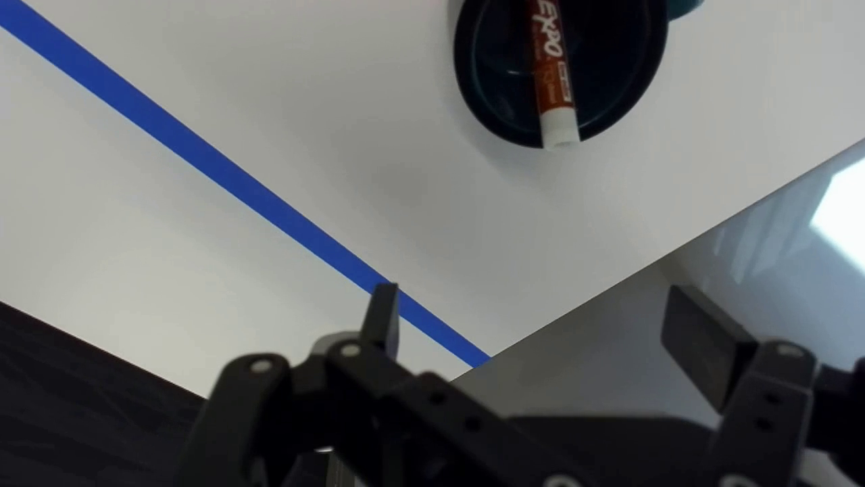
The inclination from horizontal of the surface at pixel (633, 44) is 88°.
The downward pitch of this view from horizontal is 52°.
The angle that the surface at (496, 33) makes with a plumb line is 53°.
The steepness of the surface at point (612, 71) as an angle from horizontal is 86°.
